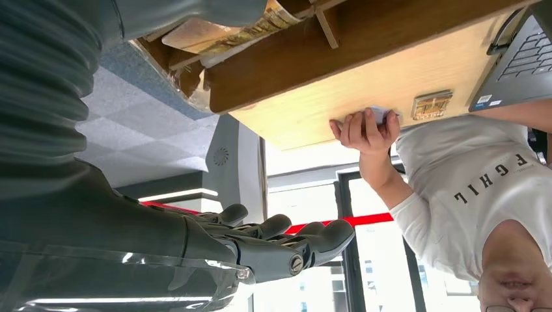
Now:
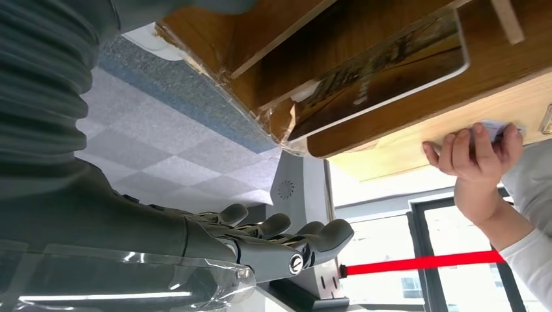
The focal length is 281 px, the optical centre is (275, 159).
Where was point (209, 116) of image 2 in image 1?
[142, 78]
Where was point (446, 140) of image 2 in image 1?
[346, 120]
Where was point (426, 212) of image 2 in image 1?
[350, 181]
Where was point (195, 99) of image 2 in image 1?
[127, 58]
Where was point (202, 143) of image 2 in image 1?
[134, 106]
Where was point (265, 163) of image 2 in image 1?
[202, 130]
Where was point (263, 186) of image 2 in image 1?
[199, 153]
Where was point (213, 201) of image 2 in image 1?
[145, 167]
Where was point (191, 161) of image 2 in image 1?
[122, 124]
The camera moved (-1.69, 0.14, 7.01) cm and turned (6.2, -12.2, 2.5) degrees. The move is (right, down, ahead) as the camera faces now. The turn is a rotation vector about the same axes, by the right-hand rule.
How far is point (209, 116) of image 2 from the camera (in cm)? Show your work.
In image 1: (142, 78)
Lens distortion: small
With the camera's turn undone = (142, 78) rotated by (-6.2, 12.2, -2.5) degrees = (209, 119)
Shift in y = 119 − 116 = 3 px, too small to triangulate
Depth ≈ 168.4 cm
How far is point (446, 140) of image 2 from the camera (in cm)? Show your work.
In image 1: (346, 120)
Lens distortion: small
With the camera's turn undone = (346, 120) rotated by (-6.2, 12.2, -2.5) degrees = (412, 144)
Shift in x = 412 − 446 = -34 px
Pixels from centre = 412 − 275 = 137 px
Depth = (focal length × move right − pixels from centre × move ahead) / shift = (281 × (-1.69) − 137 × 7.01) / (-34) = (-474.89 − 960.37) / (-34) = -1435.26 / (-34) = 42.2 cm
